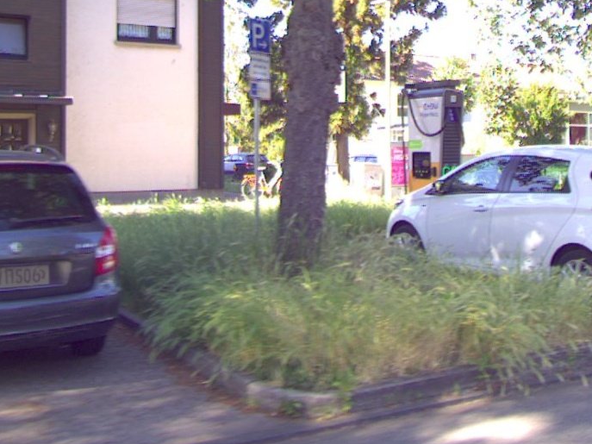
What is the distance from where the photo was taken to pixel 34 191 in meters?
5.67

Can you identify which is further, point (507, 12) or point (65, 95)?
point (65, 95)

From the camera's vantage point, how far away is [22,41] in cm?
2060

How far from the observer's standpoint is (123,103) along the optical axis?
74.4 ft

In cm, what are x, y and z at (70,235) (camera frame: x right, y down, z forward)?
(-150, 8, 573)

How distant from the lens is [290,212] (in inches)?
320

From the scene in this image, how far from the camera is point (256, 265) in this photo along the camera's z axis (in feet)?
25.6

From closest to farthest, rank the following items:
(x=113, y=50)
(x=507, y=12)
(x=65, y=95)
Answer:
(x=507, y=12)
(x=65, y=95)
(x=113, y=50)

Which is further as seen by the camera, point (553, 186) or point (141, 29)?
point (141, 29)

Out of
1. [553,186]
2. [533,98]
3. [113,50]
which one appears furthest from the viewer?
[533,98]

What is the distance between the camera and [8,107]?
66.9ft

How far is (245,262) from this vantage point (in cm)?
779

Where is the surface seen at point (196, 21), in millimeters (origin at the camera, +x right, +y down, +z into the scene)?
(-2822, -5446, 23670)

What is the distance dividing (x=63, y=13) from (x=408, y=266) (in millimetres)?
16213

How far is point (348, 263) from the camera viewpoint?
308 inches

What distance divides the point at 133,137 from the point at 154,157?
814 millimetres

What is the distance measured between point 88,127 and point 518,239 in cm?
1587

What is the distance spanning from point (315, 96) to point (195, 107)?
16.0 metres

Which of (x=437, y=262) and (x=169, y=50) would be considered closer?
(x=437, y=262)

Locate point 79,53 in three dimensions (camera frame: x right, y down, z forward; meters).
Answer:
(-5.64, -4.21, 21.92)

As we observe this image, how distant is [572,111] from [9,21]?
4348 cm

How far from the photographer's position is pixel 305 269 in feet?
25.0

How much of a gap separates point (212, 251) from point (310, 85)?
182 centimetres
